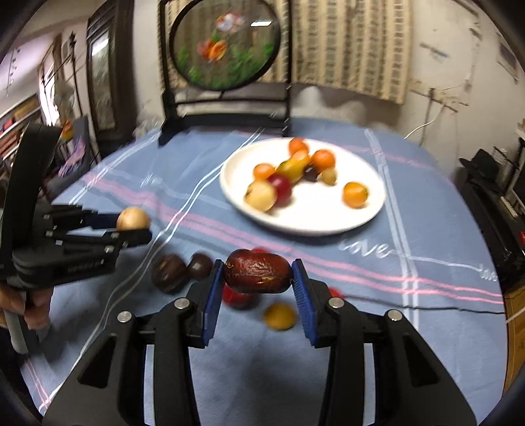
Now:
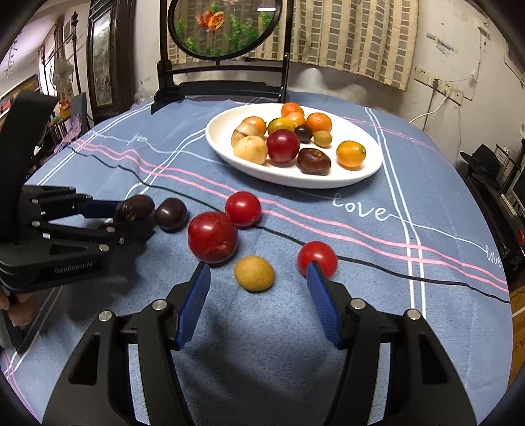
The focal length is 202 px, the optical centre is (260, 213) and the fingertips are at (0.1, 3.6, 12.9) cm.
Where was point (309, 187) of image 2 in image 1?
[319, 234]
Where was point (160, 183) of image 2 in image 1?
[183, 232]
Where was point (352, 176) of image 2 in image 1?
[357, 223]
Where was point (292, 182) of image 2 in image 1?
[304, 231]
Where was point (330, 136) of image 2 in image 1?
[335, 173]
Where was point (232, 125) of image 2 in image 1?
[243, 166]
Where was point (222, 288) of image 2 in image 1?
[240, 326]
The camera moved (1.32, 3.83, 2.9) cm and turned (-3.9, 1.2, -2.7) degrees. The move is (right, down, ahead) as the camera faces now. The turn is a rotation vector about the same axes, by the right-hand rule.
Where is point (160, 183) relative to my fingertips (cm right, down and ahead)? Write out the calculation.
Match in image 1: (183, 232)
Lens distortion: too large to triangulate
Depth ≈ 22.0 cm
Right of the camera ≈ -11.9 cm
Down from the camera ≈ -3.6 cm
From the fingertips = (right, down, depth) − fingertips = (-11.9, -3.6, 22.0) − (0.1, 3.6, 12.9) = (-12.0, -7.2, 9.1) cm
Would closing now pinch that exact spot? no
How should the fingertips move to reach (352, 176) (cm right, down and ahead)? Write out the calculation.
Match in image 1: (357, 223)
Lens distortion: too large to triangulate
Depth ≈ 18.5 cm
Right of the camera ≈ 9.2 cm
Down from the camera ≈ -3.7 cm
From the fingertips = (right, down, depth) − fingertips = (9.2, -3.7, 18.5) − (0.1, 3.6, 12.9) = (9.1, -7.3, 5.6) cm
Would closing now pinch that exact spot? no
